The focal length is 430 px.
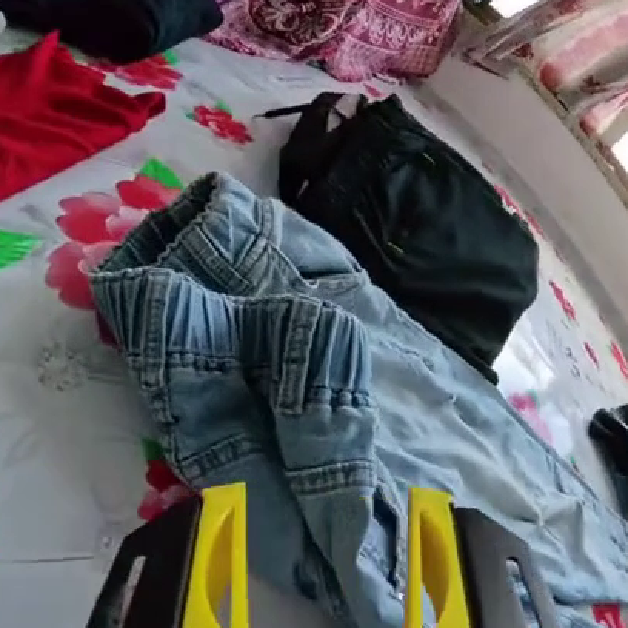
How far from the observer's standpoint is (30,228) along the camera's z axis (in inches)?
11.69

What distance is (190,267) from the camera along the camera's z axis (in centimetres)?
28.2

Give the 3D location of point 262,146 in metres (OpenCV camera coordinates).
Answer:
(-0.066, -0.218, 0.565)

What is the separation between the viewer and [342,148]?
0.496m

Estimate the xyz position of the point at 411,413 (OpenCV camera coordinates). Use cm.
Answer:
(9.4, 9.2, 40.7)

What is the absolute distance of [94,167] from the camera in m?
0.374

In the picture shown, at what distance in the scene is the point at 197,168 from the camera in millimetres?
456

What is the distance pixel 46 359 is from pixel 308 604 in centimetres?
23.0

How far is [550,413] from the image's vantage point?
68.1cm

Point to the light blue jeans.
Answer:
[319,384]

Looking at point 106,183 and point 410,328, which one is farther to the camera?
point 410,328

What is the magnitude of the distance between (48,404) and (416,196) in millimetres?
441

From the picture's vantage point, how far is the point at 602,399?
0.996m

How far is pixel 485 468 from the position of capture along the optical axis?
42.9 centimetres

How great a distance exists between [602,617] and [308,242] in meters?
0.655

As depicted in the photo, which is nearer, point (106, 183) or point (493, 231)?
point (106, 183)

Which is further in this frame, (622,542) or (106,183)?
(622,542)

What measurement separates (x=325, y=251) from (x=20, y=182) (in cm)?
25.0
